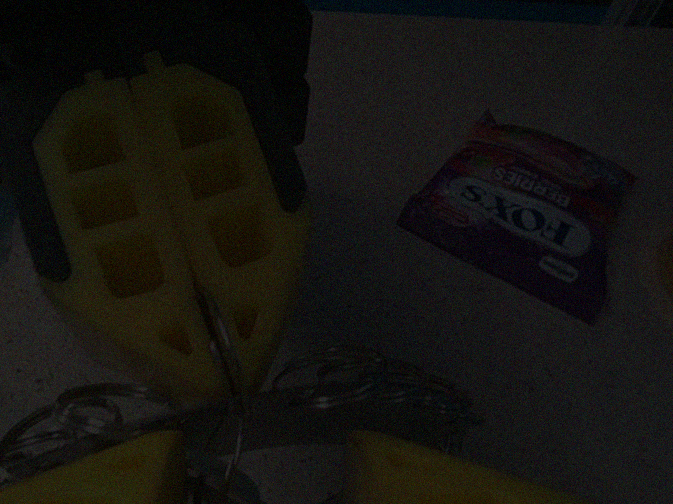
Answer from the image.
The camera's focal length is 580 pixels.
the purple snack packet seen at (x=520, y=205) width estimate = 12 centimeters
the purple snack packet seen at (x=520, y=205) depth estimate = 39 centimeters
